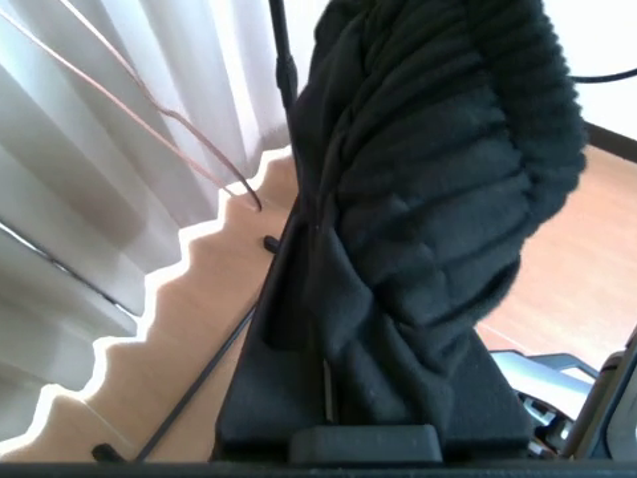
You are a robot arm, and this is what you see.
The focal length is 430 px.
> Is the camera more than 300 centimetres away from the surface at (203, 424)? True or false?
False.
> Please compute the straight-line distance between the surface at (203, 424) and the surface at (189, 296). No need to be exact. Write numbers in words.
Forty-one centimetres.
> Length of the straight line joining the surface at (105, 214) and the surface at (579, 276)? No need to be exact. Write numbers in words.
One hundred thirty-nine centimetres.
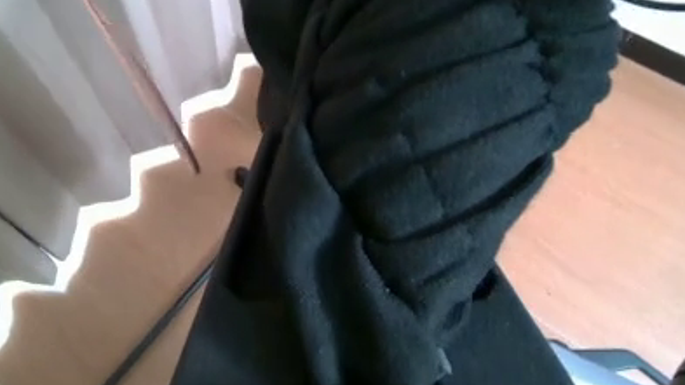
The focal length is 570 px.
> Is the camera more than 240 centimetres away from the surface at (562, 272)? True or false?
False.
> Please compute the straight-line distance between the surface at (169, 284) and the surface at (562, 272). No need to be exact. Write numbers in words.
Ninety-three centimetres.
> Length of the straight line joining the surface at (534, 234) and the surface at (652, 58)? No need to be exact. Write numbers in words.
Sixty-six centimetres.
